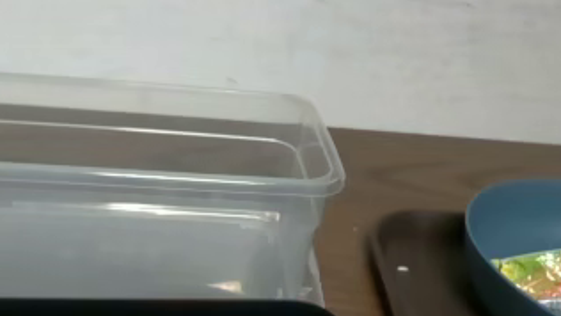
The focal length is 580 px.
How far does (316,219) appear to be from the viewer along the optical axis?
0.309 meters

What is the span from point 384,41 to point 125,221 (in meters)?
0.390

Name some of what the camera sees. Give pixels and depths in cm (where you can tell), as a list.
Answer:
- blue bowl (538, 221): 45.9 cm
- clear tub (27, 189)

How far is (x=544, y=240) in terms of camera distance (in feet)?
1.494

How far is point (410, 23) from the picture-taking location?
1.968 feet

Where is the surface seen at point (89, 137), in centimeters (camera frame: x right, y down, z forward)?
(-13.7, -1.4, 40.8)

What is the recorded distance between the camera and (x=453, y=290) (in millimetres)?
399

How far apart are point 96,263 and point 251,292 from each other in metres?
0.091

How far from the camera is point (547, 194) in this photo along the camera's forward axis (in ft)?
1.517

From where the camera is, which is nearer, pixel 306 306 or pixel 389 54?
pixel 306 306

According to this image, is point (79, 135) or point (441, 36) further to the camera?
point (441, 36)

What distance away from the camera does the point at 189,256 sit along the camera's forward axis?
31.6cm

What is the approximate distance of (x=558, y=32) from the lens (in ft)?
2.022

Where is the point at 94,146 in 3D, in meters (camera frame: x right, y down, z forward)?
(-0.134, -0.008, 0.411)

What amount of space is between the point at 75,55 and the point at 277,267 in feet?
1.212

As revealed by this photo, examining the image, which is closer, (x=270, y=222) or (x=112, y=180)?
(x=112, y=180)

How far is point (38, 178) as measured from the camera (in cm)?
27.3

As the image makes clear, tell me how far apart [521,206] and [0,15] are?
0.501m
